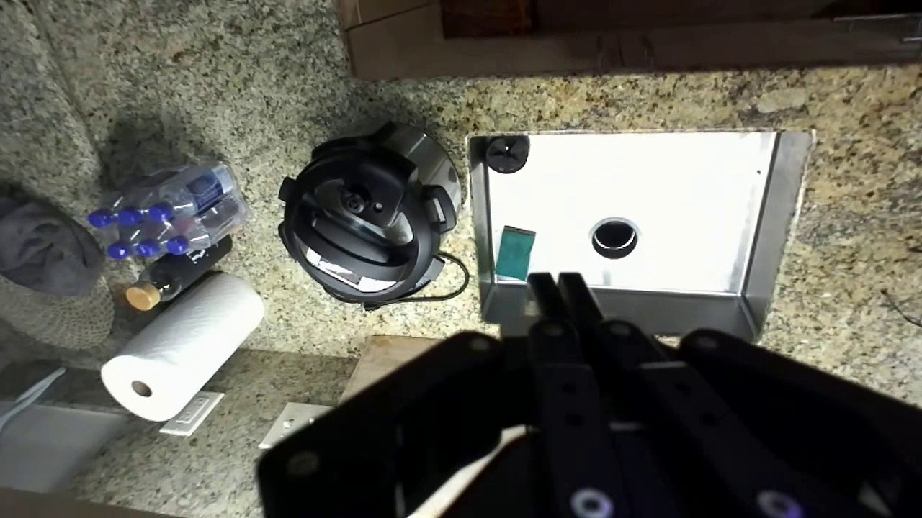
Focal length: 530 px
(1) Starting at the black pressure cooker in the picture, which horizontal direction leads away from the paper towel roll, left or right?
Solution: Right.
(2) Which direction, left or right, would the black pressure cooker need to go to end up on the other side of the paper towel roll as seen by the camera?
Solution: Left.
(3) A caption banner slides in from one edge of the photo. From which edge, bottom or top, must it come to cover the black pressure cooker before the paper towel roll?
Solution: Top.
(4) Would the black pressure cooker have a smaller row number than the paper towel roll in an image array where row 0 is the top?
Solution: Yes.
